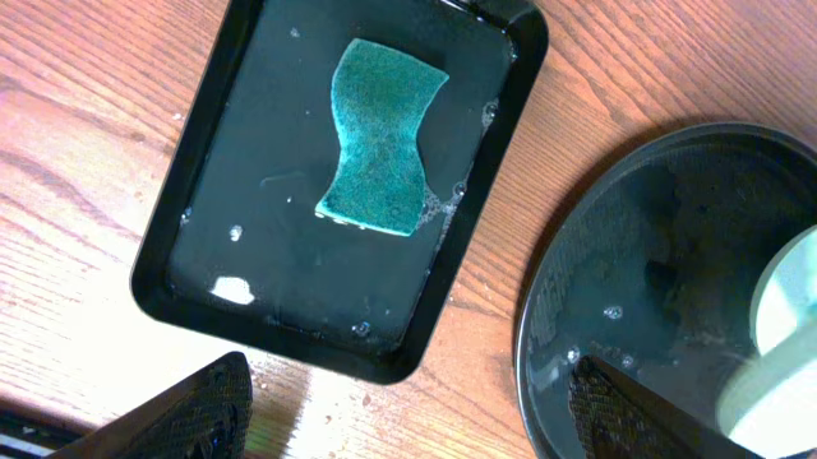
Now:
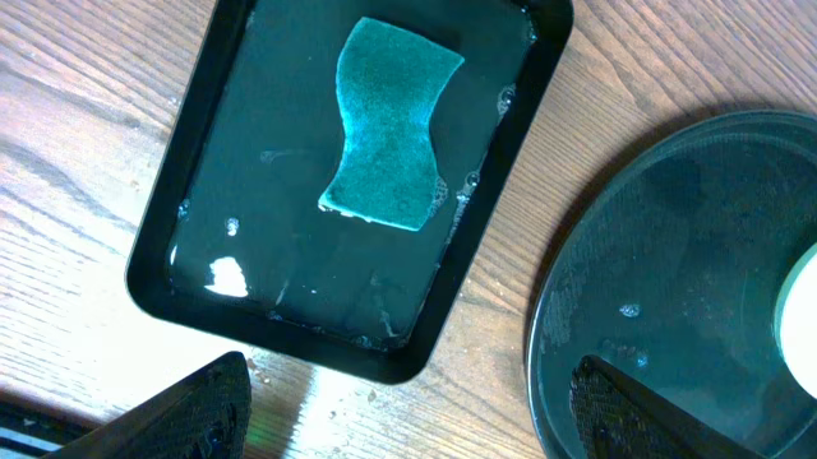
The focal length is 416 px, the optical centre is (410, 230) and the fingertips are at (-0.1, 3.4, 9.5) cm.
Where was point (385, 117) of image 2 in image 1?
[376, 129]
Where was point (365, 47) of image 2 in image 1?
[357, 66]
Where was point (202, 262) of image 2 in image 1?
[203, 268]
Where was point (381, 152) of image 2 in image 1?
[373, 162]
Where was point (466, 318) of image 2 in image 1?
[456, 321]
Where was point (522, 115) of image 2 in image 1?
[505, 127]
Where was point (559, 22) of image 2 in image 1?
[535, 41]
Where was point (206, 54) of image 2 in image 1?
[210, 72]
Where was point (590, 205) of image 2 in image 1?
[571, 212]
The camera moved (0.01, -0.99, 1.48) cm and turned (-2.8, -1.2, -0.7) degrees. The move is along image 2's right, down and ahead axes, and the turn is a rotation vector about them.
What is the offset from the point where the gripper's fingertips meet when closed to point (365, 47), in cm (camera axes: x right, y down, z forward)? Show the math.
Match in image 1: (357, 66)
Lens distortion: small
With the camera's turn undone = (357, 66) rotated by (2.8, 1.2, 0.7) degrees = (367, 42)
Disparity in y = 42 - 47 = -5 px, too small to triangulate
Depth ≈ 24.1 cm
Right of the camera = (x - centre x) * depth / focal length = (365 - 410) * 24.1 / 416 = -2.6 cm
Down from the camera = (y - centre y) * depth / focal length = (47 - 230) * 24.1 / 416 = -10.6 cm
Offset = (right, down, depth) - fingertips = (-2.6, -10.6, 24.1) - (-0.1, 3.4, 9.5) = (-2.5, -14.0, 14.6) cm
Would closing now pinch that exact spot? no
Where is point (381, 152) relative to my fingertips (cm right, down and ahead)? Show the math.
Match in image 1: (373, 162)
Lens distortion: small
With the camera's turn undone = (373, 162) rotated by (2.8, 1.2, 0.7) degrees = (382, 141)
Disparity in y = 141 - 152 = -11 px
Pixels from centre = 141 - 230 = -89 px
Depth = (focal length * move down - pixels from centre * move ahead) / disparity = (416 * (-0.99) - (-89) * 1.48) / (-11) = (-411.84 - (-131.72)) / (-11) = -280.12 / (-11) = 25.5 cm
Right of the camera = (x - centre x) * depth / focal length = (381 - 410) * 25.5 / 416 = -1.8 cm
Down from the camera = (y - centre y) * depth / focal length = (152 - 230) * 25.5 / 416 = -4.8 cm
Offset = (right, down, depth) - fingertips = (-1.8, -4.8, 25.5) - (-0.1, 3.4, 9.5) = (-1.7, -8.2, 16.0) cm
Would closing now pinch that exact spot? no
